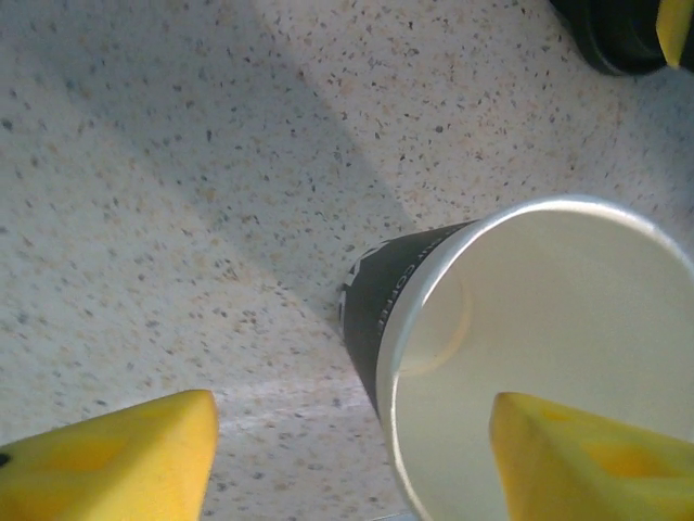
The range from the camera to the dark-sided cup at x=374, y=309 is 4.5 in.
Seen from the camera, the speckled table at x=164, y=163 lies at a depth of 6.8 in.
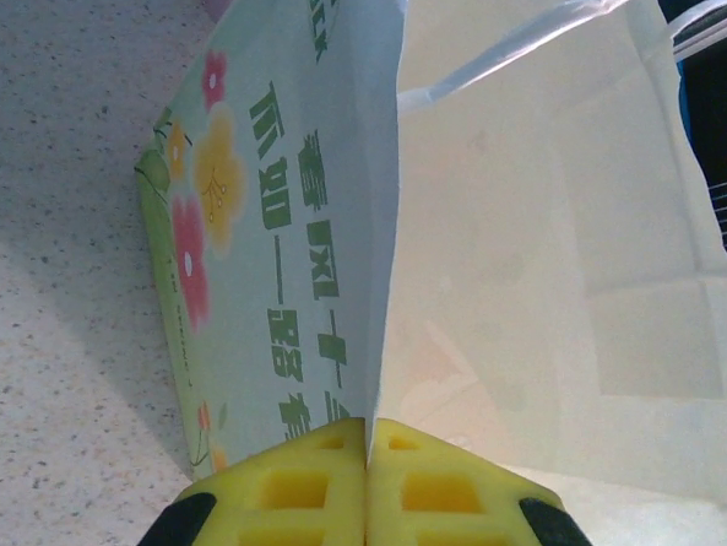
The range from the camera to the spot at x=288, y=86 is 4.5 in.
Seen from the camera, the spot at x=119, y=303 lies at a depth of 11.5 in.
